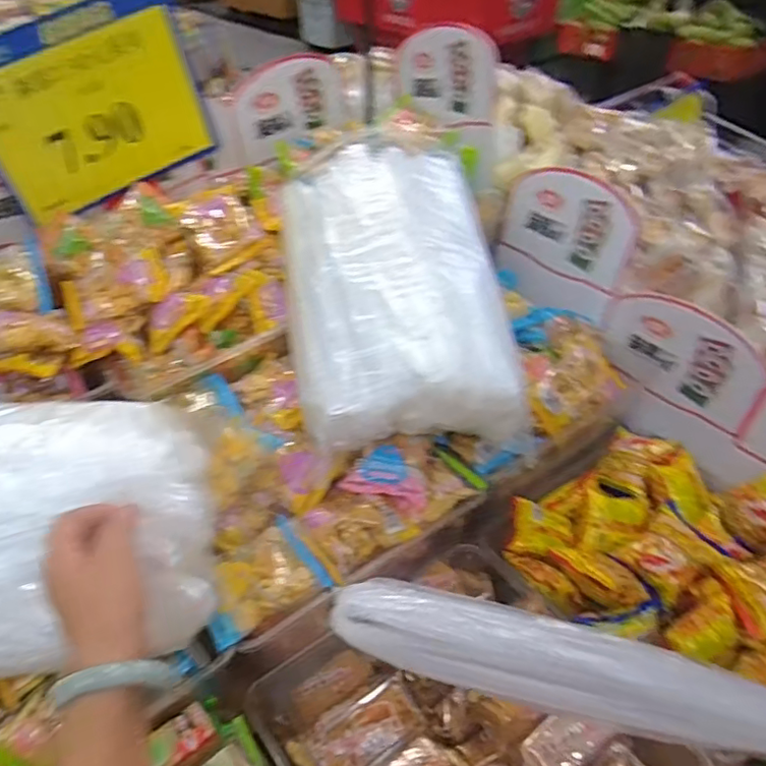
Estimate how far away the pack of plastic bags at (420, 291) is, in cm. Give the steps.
Edges: (368, 134), (368, 443)
True span ~ 31.2 cm
Span in pixels = 443 - 134 = 309 px
Focal length ~ 590 px
Distance = focal length * true span / span in pixels = 590 * 31.2 / 309 = 59.6 cm
